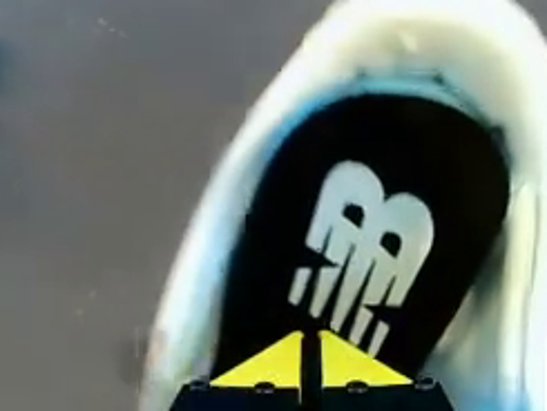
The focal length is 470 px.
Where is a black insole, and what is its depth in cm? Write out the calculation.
Location: (373, 222)
Opposite edges: (250, 212), (469, 284)
Apparent size = √((469 - 250)² + (284 - 212)²) = 231 px
Real size ≈ 5.2 cm
Depth = focal length × real size / apparent size = 470 × 5.2 / 231 = 10.6 cm
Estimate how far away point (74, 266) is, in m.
0.181
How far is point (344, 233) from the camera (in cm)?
10.1
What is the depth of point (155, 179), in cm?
18.9
